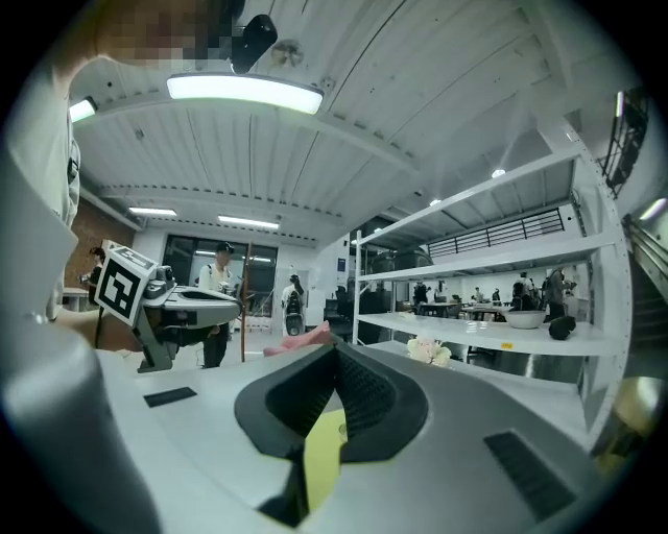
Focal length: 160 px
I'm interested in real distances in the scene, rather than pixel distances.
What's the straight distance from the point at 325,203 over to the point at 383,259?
Approx. 187.2 cm
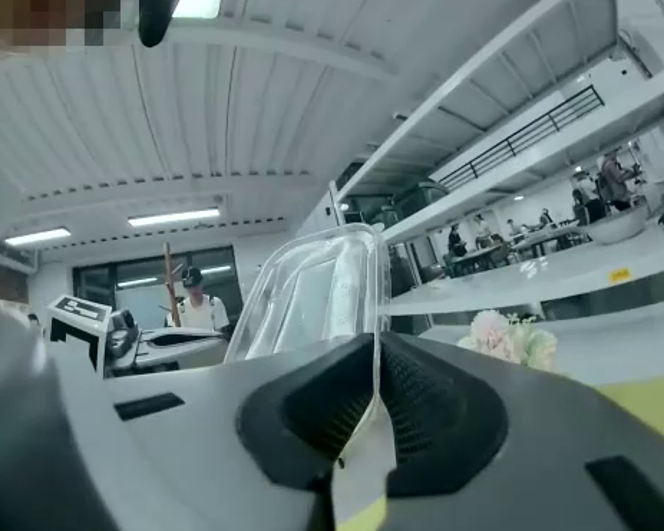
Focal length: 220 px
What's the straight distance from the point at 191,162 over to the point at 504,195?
Approx. 301.9 cm
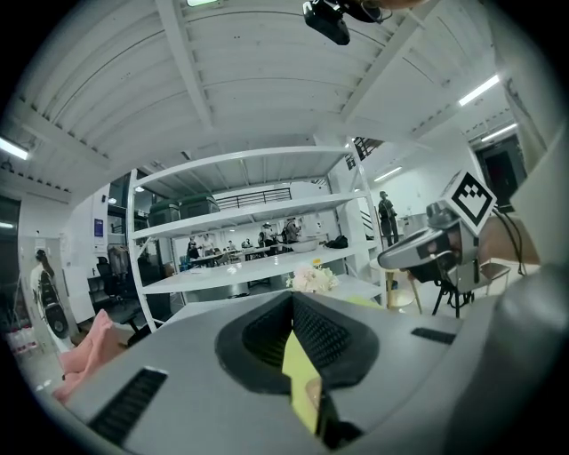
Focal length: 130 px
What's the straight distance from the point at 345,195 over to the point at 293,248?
Approx. 65.9 cm
